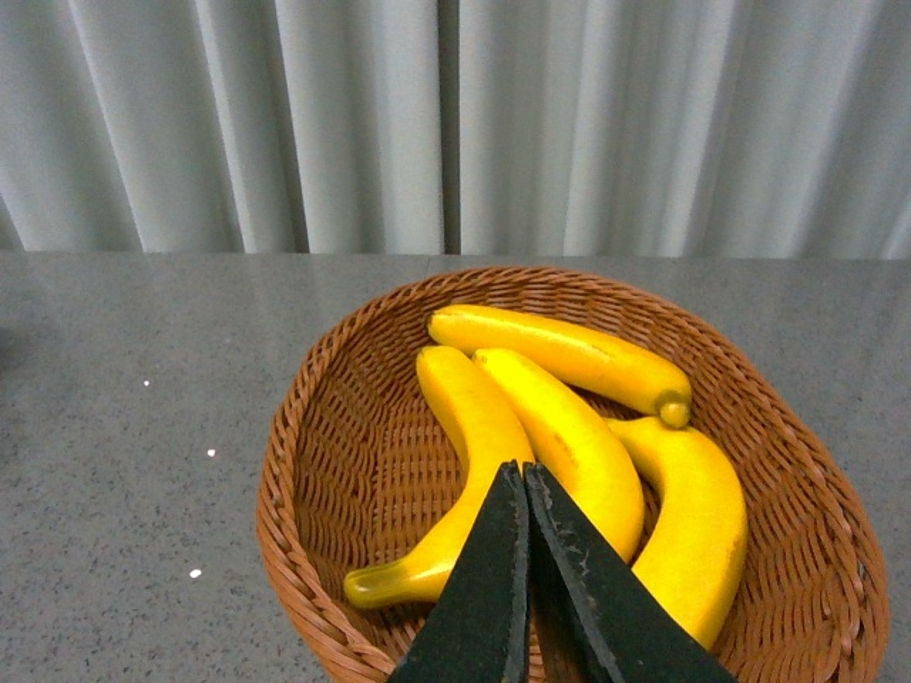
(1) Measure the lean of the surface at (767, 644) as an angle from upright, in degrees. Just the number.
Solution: 35
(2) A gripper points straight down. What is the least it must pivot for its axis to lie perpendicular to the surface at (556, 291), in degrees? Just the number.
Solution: 74
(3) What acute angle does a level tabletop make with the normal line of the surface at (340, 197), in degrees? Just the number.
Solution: 2
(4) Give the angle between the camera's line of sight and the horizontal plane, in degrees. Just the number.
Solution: 31
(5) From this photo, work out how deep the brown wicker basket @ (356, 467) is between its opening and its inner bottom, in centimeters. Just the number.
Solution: 5.9
